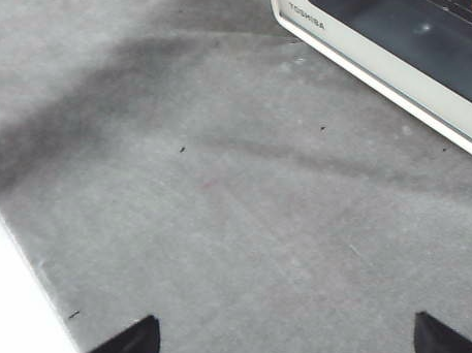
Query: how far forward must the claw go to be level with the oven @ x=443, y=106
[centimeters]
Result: 23.4
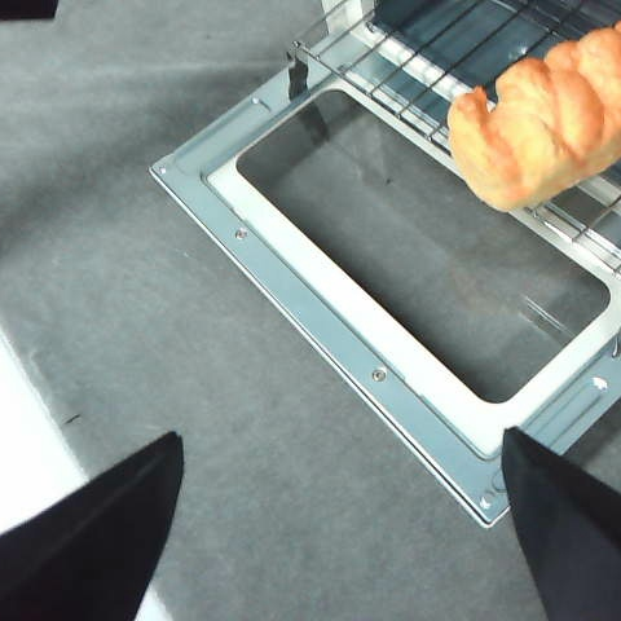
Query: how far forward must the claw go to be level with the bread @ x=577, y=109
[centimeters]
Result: 15.2
